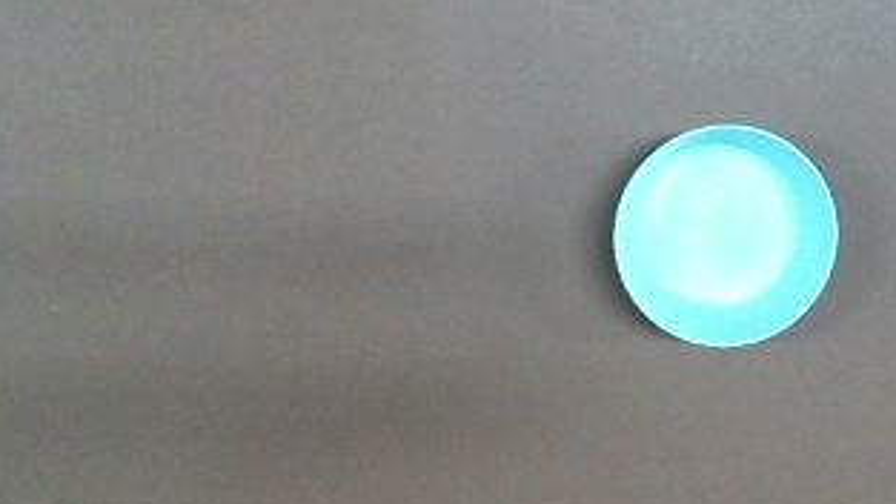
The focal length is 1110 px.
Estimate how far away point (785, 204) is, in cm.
61.4
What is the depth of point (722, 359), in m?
0.651
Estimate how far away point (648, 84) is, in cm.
62.7
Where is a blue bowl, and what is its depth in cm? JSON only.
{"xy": [722, 224], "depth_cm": 62.2}
